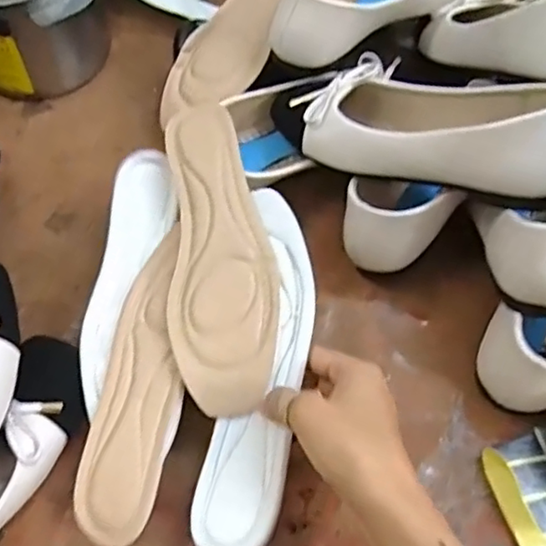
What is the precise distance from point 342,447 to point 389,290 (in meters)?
0.189

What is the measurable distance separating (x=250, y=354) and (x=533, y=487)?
19.7 centimetres

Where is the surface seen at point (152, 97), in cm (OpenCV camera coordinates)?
(-11.1, -16.2, 56.1)

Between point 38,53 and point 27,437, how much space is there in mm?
340

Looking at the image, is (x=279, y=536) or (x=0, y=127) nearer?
(x=279, y=536)

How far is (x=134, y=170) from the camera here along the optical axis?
475mm

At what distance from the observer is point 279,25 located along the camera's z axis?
49.2 cm

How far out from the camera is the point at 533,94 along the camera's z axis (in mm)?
419

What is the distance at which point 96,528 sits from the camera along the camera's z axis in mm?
365

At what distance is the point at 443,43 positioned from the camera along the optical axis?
1.713 feet

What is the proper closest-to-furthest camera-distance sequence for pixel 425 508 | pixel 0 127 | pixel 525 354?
pixel 425 508
pixel 525 354
pixel 0 127

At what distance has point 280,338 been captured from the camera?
1.299 feet

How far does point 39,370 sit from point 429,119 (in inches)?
13.30

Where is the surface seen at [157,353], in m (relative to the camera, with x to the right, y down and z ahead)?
(-0.078, 0.054, 0.409)

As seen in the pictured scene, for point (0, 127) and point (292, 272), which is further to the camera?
point (0, 127)

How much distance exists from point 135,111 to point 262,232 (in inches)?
8.77

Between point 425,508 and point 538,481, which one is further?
point 538,481

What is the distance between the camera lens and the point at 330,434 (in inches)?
12.57

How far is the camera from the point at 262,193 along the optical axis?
430 mm

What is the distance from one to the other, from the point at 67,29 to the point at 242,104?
0.179 m

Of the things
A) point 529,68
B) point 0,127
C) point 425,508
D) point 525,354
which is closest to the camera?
point 425,508

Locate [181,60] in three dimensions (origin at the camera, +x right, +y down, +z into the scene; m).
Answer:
(-0.080, -0.186, 0.533)

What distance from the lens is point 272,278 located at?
0.404 m
